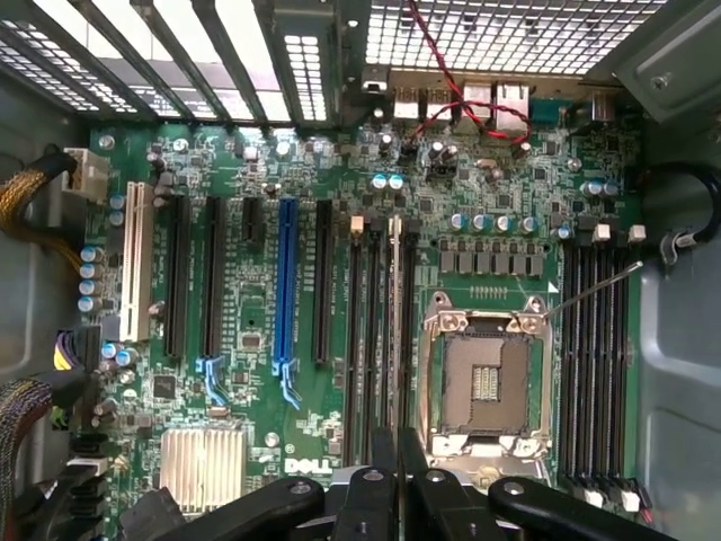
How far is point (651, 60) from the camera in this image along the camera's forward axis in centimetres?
19.2

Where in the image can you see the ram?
(394, 303)

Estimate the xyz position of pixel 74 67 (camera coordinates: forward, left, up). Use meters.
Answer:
(0.191, 0.124, 0.091)

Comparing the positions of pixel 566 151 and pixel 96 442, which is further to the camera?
pixel 566 151

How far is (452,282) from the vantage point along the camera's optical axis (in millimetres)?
258

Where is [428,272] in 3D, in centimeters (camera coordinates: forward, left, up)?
(25.8, -4.0, 0.2)

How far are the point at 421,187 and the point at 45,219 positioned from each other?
0.675 ft

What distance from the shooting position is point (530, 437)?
0.254m

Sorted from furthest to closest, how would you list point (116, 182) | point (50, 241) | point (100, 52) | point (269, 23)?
point (116, 182) → point (50, 241) → point (100, 52) → point (269, 23)

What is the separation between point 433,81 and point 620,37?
8.6 cm

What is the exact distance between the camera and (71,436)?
244 millimetres

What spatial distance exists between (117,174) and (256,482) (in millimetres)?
193

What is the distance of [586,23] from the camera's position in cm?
18.0

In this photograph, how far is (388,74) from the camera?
229 mm

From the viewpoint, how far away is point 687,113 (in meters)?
0.200

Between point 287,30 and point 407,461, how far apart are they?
14.8 cm

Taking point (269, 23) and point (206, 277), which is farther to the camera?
point (206, 277)

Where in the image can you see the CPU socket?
(487,378)

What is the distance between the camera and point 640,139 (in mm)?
264
